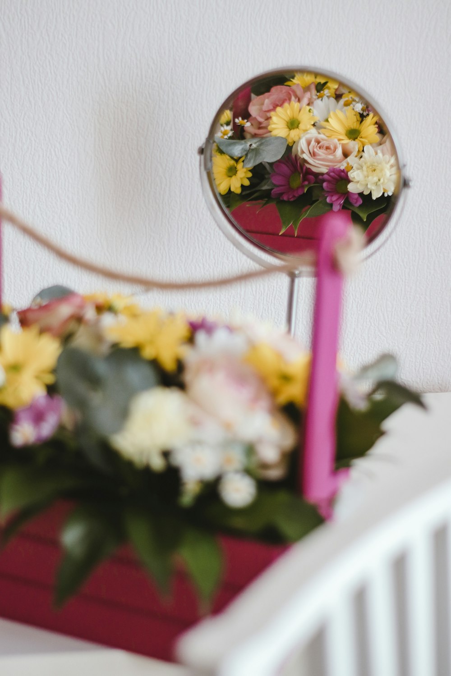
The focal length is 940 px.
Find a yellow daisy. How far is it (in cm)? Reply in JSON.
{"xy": [154, 336], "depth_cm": 62.9}
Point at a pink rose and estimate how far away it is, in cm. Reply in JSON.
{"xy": [226, 390], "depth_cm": 58.2}
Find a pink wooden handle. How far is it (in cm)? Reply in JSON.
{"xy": [324, 373], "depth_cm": 58.0}
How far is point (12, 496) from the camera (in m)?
0.575
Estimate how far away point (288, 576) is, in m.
0.431
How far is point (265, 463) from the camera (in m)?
0.595
